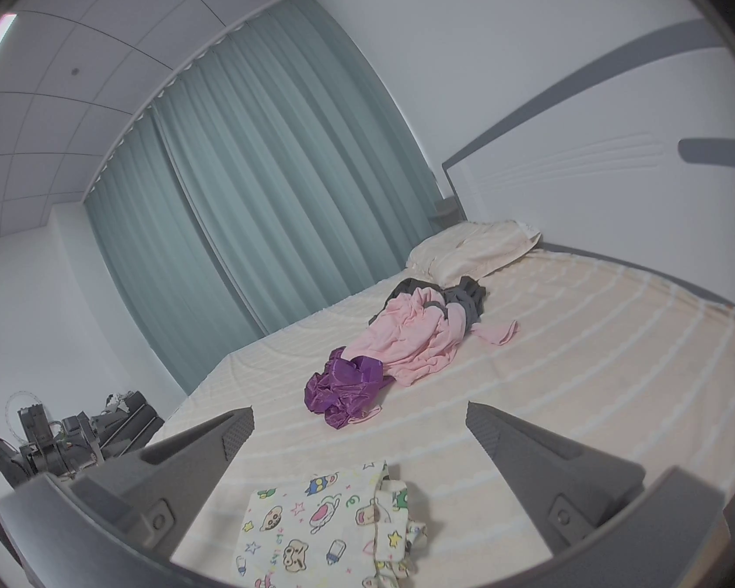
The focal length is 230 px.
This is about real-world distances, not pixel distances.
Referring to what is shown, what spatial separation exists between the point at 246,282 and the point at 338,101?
60.46 inches

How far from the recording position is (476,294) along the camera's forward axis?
0.61 m

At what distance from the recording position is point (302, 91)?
4.140 ft

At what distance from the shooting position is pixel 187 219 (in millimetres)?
1511

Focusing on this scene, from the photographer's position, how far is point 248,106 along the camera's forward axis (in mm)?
1267

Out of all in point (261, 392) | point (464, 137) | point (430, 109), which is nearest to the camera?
point (261, 392)

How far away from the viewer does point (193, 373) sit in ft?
6.46

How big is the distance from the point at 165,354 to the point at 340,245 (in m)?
2.31

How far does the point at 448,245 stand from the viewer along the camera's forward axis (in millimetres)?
986

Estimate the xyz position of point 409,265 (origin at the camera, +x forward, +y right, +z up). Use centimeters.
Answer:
(129.3, 24.0, 16.5)

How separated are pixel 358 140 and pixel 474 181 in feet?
2.98

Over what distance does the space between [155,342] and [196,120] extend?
2.29m

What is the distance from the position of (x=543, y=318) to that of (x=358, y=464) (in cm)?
48.6

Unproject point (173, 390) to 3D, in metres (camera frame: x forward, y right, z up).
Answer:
(1.960, -2.234, -1.116)

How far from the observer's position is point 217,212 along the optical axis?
1.50 meters

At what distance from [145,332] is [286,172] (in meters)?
2.34

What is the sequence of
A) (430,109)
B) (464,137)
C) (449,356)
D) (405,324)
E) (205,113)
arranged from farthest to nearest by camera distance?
(205,113), (430,109), (464,137), (405,324), (449,356)

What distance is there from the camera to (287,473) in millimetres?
371

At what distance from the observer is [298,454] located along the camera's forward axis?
408 mm

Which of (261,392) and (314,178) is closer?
(261,392)

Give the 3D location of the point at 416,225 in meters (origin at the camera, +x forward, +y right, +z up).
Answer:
(1.636, 0.366, 0.508)

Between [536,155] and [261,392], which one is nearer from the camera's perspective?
[536,155]

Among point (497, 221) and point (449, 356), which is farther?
point (497, 221)
